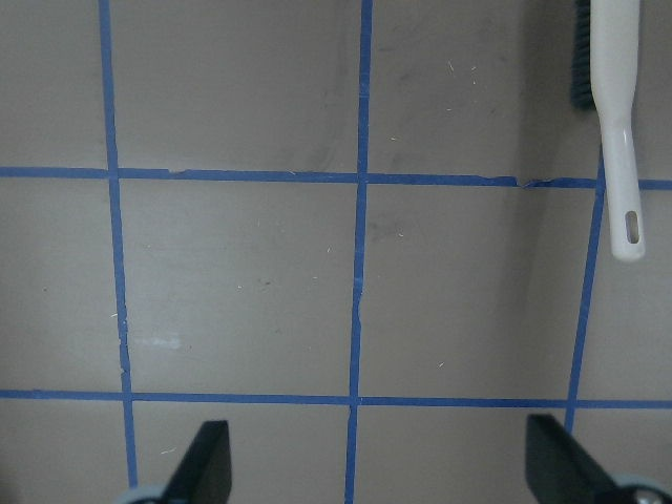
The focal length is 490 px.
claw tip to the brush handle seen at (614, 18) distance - 41.3 centimeters
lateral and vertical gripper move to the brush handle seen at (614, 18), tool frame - 21.5 centimeters to the right, 22.7 centimeters up
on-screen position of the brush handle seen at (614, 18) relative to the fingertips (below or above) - above
